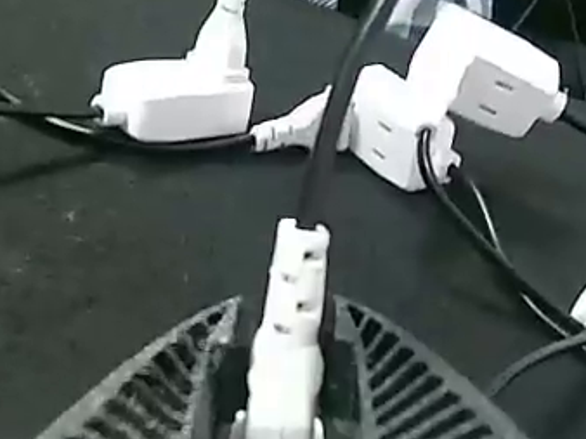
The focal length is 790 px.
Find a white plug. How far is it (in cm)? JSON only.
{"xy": [477, 72], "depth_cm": 26.8}
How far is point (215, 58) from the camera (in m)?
0.272
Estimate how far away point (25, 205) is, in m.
0.224
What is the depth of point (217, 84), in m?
0.271
